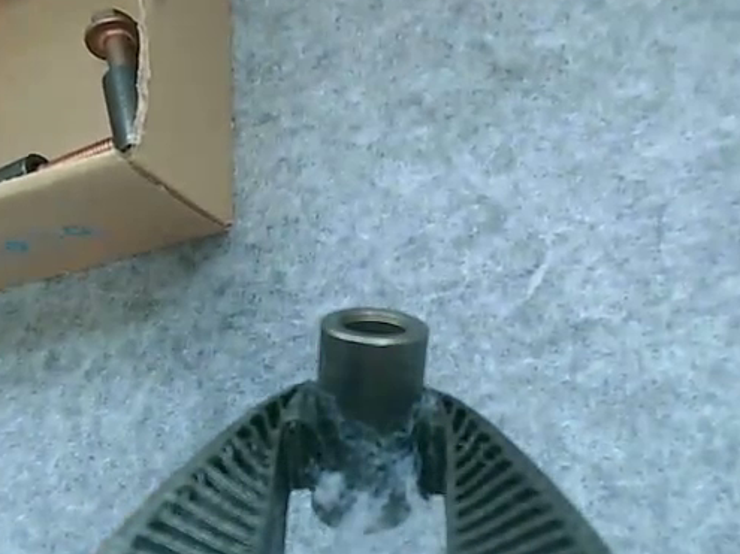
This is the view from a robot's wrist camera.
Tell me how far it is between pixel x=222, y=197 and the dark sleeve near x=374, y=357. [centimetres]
They're about 12.6 centimetres apart.
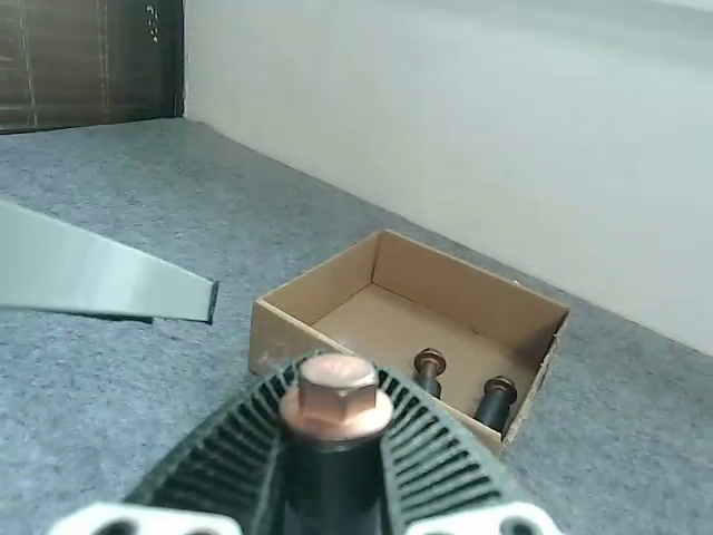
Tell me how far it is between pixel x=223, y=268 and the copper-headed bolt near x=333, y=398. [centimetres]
They're about 32.4 centimetres apart.
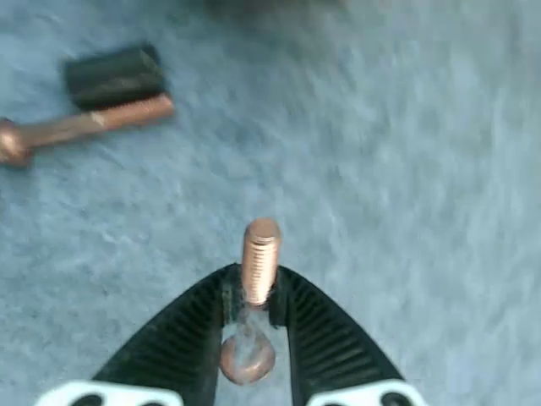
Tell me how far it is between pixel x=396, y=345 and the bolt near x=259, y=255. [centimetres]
They're about 10.8 centimetres apart.
